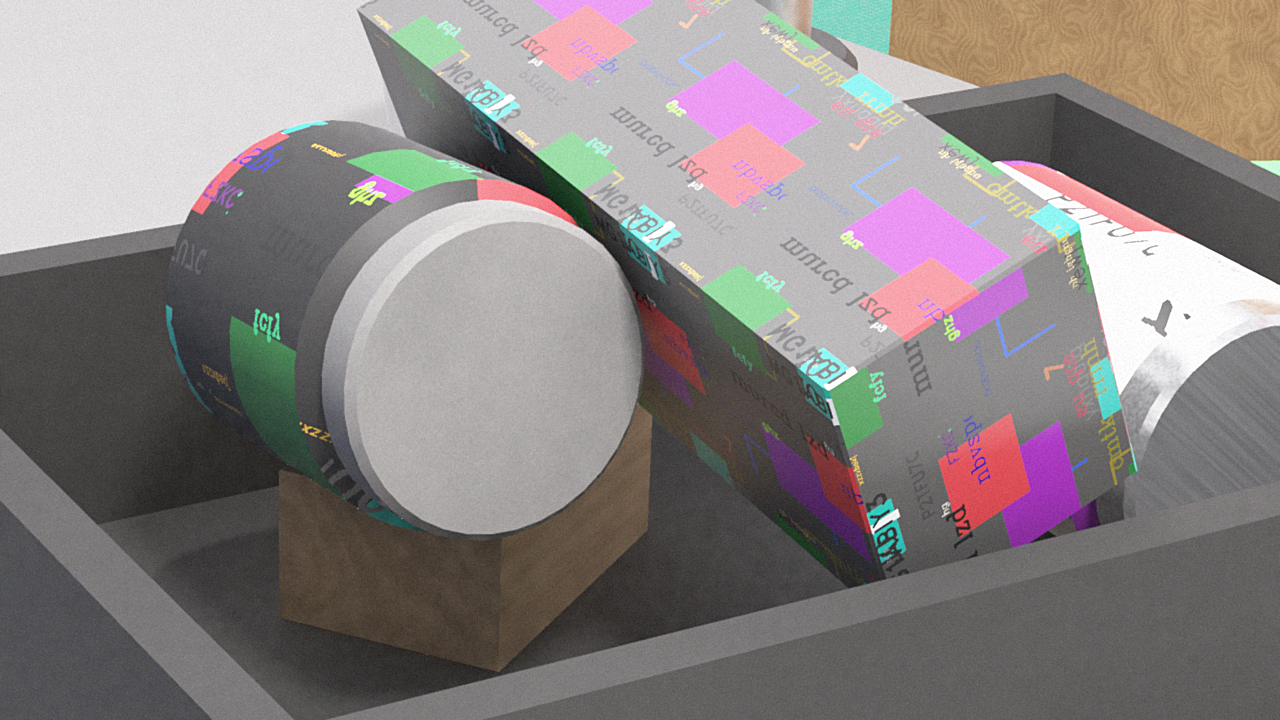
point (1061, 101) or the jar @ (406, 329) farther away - point (1061, 101)
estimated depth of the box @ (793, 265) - 0.736 m
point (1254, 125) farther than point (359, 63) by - 0.333 m
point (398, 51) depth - 0.841 m
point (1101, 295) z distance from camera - 0.858 m
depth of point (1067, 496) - 0.757 m
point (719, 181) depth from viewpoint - 0.764 m
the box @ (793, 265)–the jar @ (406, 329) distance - 0.083 m
